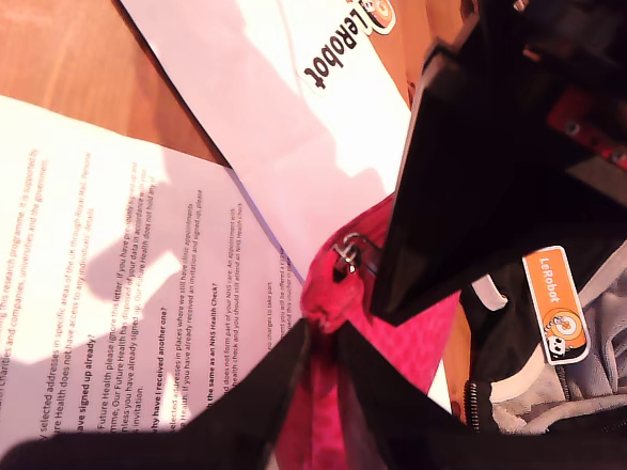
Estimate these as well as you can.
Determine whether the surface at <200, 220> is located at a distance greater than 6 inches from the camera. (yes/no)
Yes
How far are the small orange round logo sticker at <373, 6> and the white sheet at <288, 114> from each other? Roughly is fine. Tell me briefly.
About 7 inches.
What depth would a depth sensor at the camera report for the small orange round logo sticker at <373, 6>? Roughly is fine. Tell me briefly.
About 17 inches from the camera.
